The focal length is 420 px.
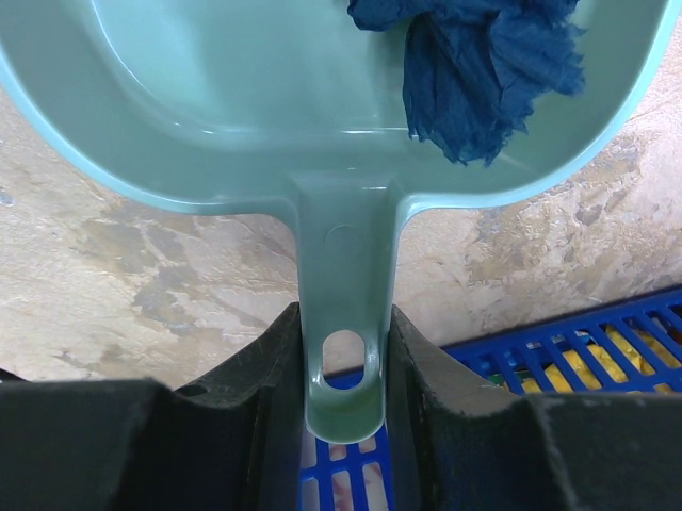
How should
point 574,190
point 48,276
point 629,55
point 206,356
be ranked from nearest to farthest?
point 629,55 < point 48,276 < point 574,190 < point 206,356

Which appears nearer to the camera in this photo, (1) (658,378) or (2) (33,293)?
(2) (33,293)

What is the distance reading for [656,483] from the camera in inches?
1.18

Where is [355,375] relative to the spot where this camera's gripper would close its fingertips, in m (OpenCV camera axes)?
(0.005, 0.050, 0.103)

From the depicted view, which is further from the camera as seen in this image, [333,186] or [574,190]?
[574,190]

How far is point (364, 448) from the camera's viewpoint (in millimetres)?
210

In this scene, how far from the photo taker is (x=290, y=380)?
0.09 m

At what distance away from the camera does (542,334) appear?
9.68 inches

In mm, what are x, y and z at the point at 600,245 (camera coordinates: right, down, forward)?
(131, -9, 216)

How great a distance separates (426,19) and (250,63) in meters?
0.05

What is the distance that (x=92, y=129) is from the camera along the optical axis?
0.316 feet

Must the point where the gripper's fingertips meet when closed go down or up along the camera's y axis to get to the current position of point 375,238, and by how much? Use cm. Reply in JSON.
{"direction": "up", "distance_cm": 2.4}

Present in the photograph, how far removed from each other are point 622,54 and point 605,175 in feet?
0.33

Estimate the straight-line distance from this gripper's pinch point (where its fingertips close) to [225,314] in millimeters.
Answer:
70

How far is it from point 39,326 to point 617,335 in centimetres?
29.2

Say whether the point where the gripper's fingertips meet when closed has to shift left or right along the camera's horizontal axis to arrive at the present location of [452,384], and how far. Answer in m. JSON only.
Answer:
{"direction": "right", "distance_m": 0.021}

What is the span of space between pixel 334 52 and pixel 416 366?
85 millimetres

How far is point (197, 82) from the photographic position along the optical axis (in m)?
0.12

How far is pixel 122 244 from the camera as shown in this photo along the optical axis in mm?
152

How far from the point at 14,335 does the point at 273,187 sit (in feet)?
0.49

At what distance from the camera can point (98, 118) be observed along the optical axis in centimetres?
10.0

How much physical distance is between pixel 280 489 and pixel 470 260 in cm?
14.8

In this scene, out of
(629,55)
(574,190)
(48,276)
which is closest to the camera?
(629,55)

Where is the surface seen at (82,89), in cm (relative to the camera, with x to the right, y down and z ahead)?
(-6.3, -4.1, 9.8)

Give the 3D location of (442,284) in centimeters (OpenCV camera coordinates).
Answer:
(4.7, 1.1, 21.2)

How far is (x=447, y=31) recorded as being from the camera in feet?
0.32

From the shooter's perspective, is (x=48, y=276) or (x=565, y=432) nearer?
(x=565, y=432)
